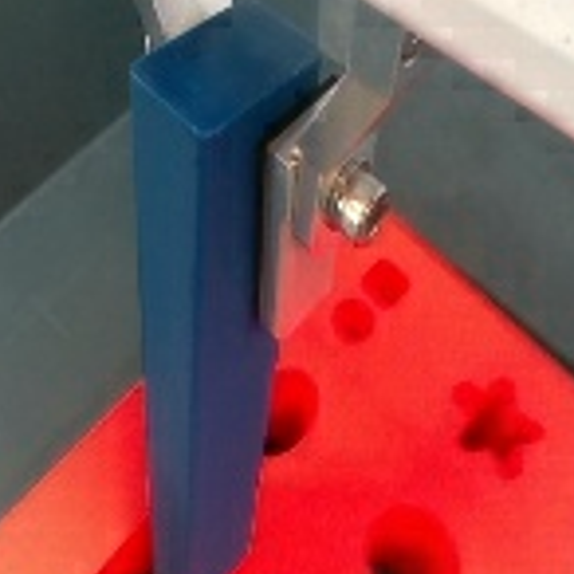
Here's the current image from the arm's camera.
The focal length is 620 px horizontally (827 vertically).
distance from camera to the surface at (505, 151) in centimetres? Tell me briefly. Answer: Somewhere near 36.6 centimetres.
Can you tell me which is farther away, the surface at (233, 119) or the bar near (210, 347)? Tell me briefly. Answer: The more distant is the bar near (210, 347).
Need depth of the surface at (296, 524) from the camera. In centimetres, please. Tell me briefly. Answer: 23.6 centimetres from the camera.
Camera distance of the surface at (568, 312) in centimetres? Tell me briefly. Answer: The camera is 35.4 centimetres from the surface at (568, 312).
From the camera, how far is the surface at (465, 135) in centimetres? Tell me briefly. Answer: Maybe 37.4 centimetres.
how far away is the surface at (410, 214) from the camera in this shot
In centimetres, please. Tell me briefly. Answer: Roughly 38.6 centimetres.
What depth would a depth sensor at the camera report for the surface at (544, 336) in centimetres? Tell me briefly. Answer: Approximately 35.9 centimetres.
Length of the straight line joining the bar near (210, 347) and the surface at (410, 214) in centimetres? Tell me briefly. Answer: Approximately 26.6 centimetres.
